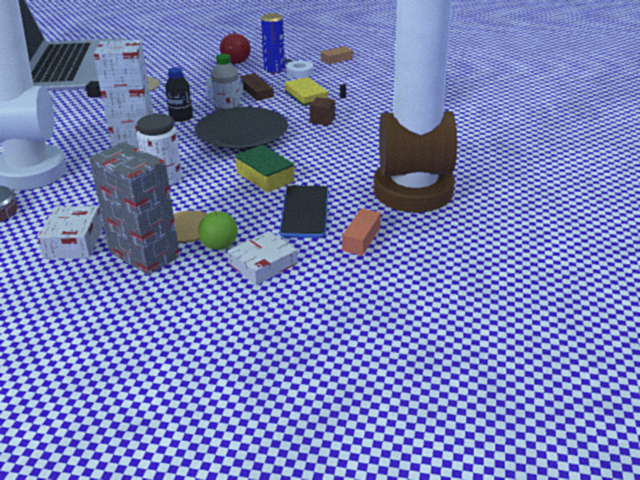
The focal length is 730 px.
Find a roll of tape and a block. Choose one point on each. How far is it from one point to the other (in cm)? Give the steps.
Roll of tape: at (299, 69), depth ≈ 176.2 cm
Block: at (361, 231), depth ≈ 116.4 cm
Gap in the image plane ≈ 41.3 cm
Depth gap = 176.2 − 116.4 = 59.8 cm
Straight-line distance = √(gap in the image plane² + depth gap²) = √(41.3² + 59.8²) = 72.7 cm
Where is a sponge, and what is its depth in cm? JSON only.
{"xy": [305, 90], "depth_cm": 164.4}
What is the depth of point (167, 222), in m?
1.115
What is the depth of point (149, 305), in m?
1.067
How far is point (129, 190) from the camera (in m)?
1.045
